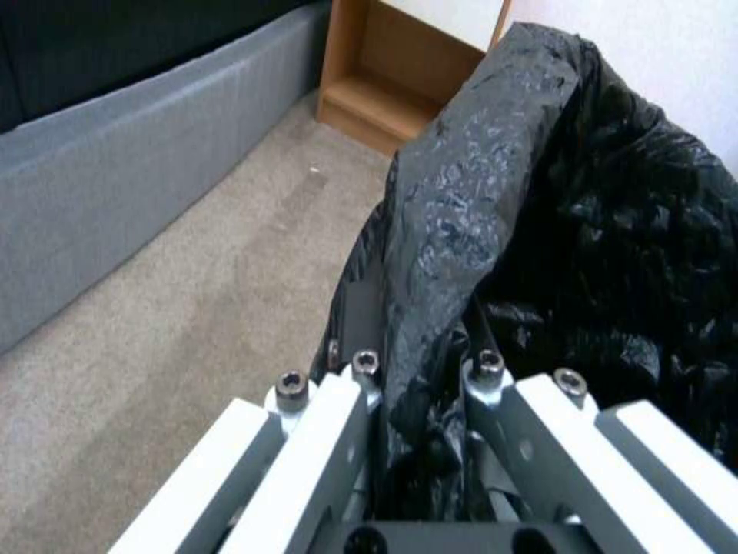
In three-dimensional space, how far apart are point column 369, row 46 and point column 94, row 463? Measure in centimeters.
109.6

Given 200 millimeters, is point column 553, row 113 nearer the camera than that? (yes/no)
yes

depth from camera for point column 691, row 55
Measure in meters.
1.007

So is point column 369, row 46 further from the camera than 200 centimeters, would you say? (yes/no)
no

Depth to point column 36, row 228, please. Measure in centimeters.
43.0

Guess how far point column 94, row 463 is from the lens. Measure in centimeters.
40.9

